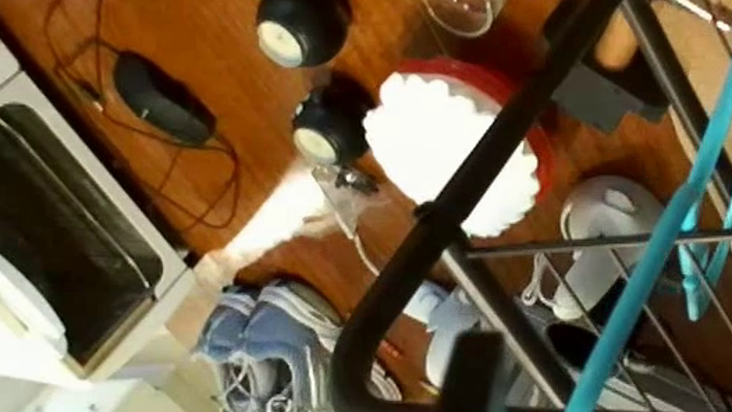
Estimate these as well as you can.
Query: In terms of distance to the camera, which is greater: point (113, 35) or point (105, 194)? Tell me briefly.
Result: Point (105, 194) is the more distant one.
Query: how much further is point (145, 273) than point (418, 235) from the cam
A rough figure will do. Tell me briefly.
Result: By about 850 millimeters.
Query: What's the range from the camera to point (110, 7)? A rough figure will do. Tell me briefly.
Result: About 985 millimeters from the camera.
